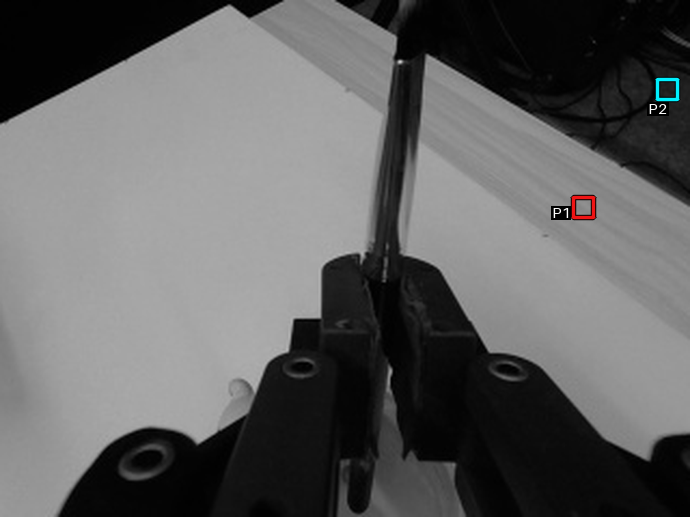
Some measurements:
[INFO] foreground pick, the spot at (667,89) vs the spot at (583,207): The spot at (583,207).
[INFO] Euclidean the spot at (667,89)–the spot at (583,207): 1333 millimetres.
